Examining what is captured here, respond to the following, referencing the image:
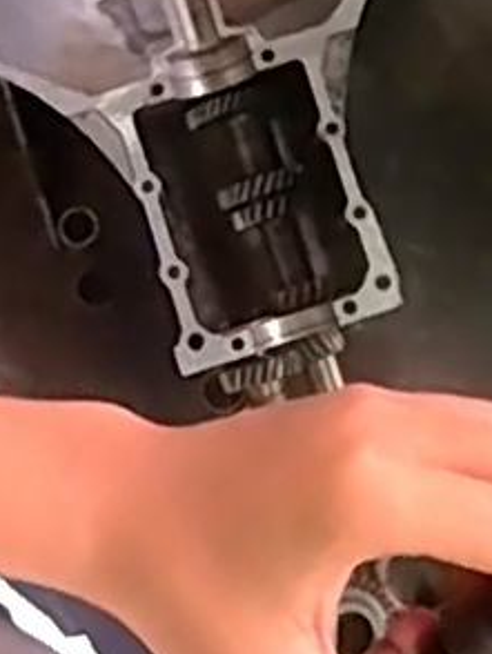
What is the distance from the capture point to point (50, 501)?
38.5 centimetres

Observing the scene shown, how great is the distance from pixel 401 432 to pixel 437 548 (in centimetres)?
3.2

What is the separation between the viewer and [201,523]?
0.362m

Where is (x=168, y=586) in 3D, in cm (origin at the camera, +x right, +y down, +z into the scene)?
(-2.1, 7.0, 36.5)

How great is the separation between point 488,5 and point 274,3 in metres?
0.159

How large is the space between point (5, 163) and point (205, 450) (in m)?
0.530

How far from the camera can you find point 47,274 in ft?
2.810

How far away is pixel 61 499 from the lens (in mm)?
386

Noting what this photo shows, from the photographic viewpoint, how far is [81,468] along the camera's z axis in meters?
0.391

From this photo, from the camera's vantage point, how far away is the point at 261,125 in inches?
32.01

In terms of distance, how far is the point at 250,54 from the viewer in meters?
0.772

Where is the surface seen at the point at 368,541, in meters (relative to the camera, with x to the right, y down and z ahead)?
(0.032, 0.055, 0.344)

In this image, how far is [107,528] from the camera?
14.93 inches

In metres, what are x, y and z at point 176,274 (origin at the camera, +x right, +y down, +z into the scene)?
(-0.040, -0.031, 0.762)

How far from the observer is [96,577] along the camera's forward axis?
37.7 centimetres
